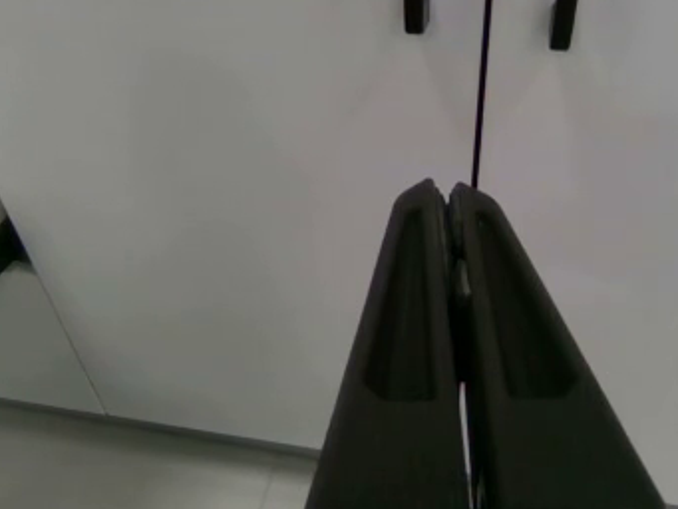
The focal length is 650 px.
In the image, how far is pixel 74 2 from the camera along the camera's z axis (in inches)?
16.27

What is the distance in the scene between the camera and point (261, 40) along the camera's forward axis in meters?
0.398

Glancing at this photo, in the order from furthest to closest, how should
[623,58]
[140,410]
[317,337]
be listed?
[140,410]
[317,337]
[623,58]

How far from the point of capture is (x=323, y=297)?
0.539 metres

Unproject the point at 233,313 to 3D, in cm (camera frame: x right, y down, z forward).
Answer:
(-9.1, 5.1, 58.2)

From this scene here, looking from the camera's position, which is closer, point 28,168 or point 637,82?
point 637,82

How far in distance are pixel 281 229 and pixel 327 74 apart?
0.140 metres

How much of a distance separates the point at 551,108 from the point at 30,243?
453mm

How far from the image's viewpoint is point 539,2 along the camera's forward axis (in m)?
0.340

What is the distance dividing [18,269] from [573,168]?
0.496 meters

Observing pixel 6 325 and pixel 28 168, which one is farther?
pixel 6 325

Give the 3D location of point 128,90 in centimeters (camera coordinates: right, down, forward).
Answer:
(-14.3, -11.2, 44.9)

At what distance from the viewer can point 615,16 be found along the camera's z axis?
1.097ft

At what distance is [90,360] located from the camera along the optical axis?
2.271ft

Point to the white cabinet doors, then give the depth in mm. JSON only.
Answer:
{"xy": [166, 100], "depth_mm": 446}

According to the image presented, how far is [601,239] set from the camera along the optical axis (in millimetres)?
434

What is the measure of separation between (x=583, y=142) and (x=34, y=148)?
1.314 ft

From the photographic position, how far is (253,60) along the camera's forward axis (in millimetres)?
408
